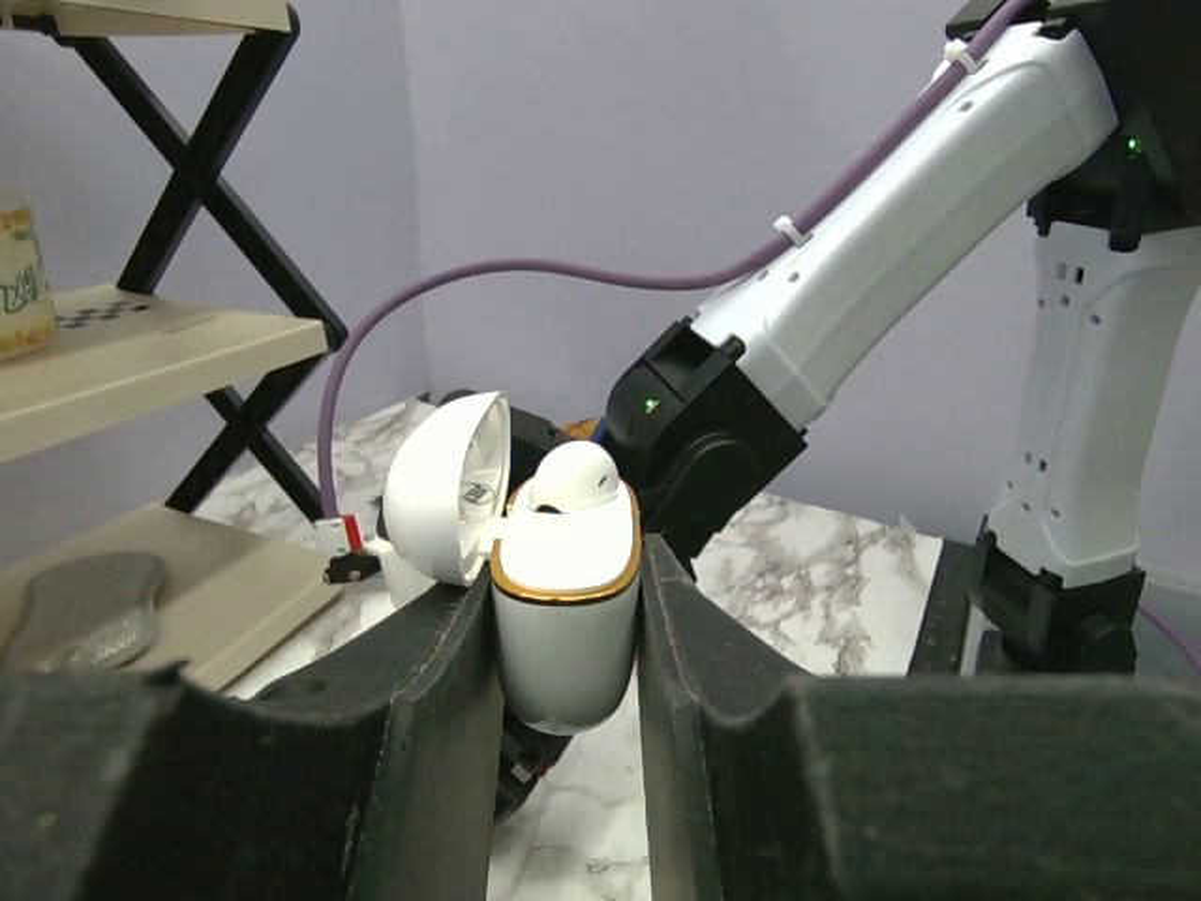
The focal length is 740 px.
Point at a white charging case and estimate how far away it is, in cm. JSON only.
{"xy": [565, 567], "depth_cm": 10.7}
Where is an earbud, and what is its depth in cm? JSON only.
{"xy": [577, 479], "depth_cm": 12.9}
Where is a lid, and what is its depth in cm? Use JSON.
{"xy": [447, 473], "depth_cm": 10.5}
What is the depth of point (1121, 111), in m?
0.289
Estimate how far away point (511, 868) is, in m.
0.399
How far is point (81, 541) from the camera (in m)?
0.637
